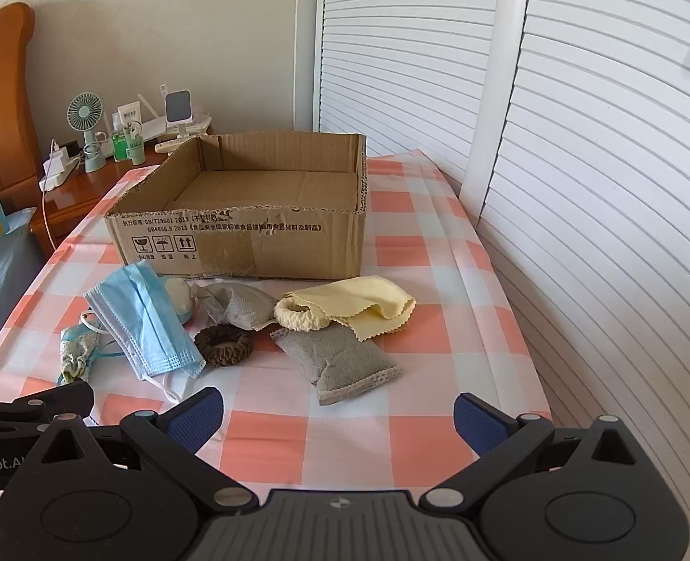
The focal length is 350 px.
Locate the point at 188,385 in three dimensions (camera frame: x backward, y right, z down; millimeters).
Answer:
(-246, -120, 79)

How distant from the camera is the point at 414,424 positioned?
0.230 meters

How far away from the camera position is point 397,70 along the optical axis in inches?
24.91

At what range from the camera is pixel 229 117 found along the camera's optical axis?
1018mm

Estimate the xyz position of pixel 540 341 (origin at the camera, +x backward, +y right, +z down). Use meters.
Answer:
(-0.425, 0.262, 0.077)

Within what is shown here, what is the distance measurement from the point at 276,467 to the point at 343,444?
0.154ft

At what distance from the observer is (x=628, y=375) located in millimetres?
294

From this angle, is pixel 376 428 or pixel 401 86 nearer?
pixel 376 428

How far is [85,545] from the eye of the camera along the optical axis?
0.032 meters

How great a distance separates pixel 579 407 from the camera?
36.6cm

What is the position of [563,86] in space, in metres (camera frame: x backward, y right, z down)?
(-0.297, 0.237, -0.218)

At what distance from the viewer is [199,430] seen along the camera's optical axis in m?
0.105

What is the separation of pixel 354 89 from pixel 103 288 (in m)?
0.794

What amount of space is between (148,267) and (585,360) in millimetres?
464

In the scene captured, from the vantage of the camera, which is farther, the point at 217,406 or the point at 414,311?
the point at 414,311

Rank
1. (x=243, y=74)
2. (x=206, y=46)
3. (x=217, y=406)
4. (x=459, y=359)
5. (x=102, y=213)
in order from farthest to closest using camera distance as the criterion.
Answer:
(x=243, y=74), (x=206, y=46), (x=102, y=213), (x=459, y=359), (x=217, y=406)

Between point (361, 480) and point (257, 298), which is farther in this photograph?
point (257, 298)

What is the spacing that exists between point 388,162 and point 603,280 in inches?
14.79

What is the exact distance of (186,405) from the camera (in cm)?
10.2

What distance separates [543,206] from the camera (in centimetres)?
37.8

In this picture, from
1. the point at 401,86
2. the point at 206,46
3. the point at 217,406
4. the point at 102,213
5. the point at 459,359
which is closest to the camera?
the point at 217,406

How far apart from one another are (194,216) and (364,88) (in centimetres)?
65.3

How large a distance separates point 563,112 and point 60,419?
0.457 meters
